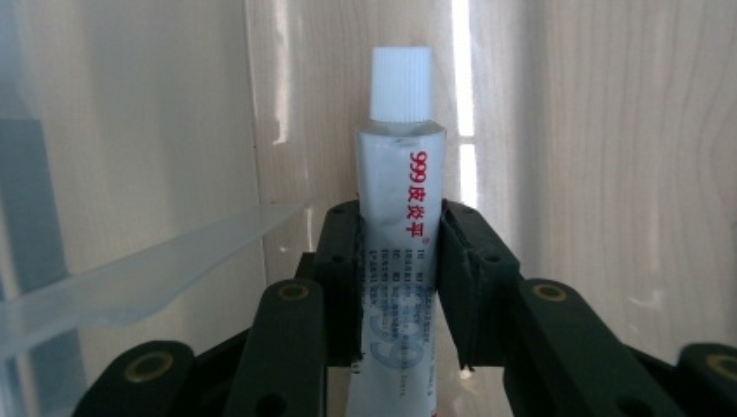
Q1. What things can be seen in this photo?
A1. A white tube, black gripper fingers and a translucent plastic piece

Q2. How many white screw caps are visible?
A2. There is one white screw cap.

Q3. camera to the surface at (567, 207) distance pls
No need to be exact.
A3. around 129 mm

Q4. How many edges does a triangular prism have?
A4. Nine edges

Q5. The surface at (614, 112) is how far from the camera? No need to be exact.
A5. around 124 mm

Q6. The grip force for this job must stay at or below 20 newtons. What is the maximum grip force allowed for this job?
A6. The maximum grip force allowed is 20 newtons.

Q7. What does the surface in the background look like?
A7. It is a pale, shiny surface with a wood-grain pattern.

